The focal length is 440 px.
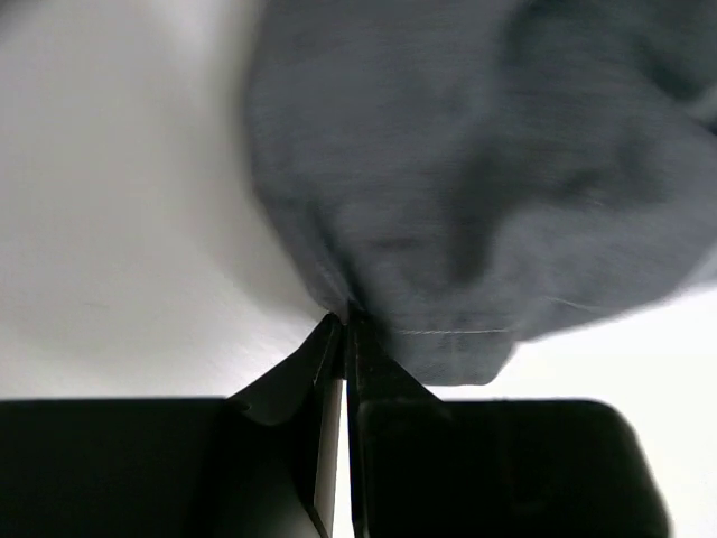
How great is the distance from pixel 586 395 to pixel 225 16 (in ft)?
0.600

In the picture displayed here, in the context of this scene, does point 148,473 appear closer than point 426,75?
Yes

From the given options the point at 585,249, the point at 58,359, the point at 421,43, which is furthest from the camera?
the point at 58,359

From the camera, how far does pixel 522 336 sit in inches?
5.64

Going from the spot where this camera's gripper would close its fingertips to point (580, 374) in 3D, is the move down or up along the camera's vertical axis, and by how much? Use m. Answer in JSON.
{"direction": "down", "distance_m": 0.023}

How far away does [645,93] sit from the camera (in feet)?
0.338

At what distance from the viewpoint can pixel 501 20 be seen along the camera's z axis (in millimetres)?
96

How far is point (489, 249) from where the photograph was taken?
116mm

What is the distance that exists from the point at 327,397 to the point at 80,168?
9.1 centimetres

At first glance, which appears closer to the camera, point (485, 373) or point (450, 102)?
point (450, 102)

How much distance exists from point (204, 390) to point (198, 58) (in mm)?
105

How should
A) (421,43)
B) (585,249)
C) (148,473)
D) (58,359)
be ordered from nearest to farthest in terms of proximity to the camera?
(148,473)
(421,43)
(585,249)
(58,359)

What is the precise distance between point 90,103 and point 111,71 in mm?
10

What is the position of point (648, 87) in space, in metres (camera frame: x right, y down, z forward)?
(0.068, -0.044, 0.103)

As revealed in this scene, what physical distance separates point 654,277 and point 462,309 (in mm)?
55

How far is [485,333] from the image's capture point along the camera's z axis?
138 millimetres

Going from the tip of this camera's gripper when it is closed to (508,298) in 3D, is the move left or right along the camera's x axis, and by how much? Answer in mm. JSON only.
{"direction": "right", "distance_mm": 49}

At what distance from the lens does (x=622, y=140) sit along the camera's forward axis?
10.4cm

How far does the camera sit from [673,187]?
10.5 centimetres

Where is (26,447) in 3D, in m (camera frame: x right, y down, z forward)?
(-0.025, 0.013, 0.032)

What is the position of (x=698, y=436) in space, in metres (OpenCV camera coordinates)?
(0.151, 0.072, 0.195)

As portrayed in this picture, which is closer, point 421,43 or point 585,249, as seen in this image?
point 421,43

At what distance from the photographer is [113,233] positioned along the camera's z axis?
0.412 ft

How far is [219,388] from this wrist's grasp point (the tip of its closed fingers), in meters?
0.050

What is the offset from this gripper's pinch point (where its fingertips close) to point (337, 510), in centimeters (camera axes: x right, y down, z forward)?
(-0.4, 8.5, 3.9)

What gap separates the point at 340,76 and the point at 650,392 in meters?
0.176

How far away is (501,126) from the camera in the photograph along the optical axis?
0.106 meters
